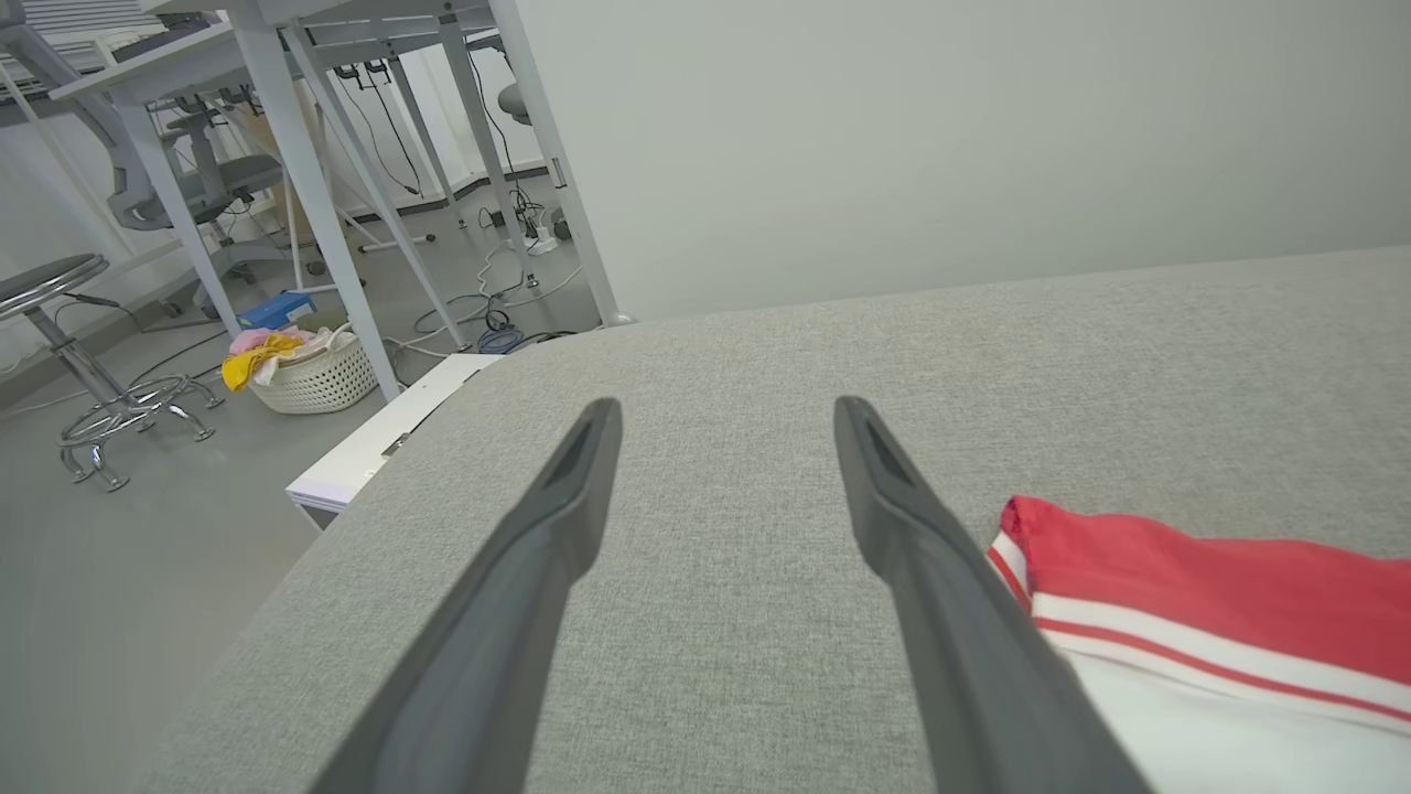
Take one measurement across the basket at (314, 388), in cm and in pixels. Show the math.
Physical size ~ 11.9 cm
Edge pixels: (305, 360), (322, 411)
Size in pixels = sqrt((322 - 305)**2 + (411 - 360)**2) = 54 px
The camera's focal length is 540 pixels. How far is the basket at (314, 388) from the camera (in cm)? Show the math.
Depth = focal length * physical size / size in pixels = 540 * 11.9 / 54 = 119.0 cm
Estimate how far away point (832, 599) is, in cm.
20.5
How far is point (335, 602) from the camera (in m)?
0.271
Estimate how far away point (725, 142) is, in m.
0.580
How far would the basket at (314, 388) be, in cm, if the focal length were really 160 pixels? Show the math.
Depth = focal length * physical size / size in pixels = 160 * 11.9 / 54 = 35.3 cm
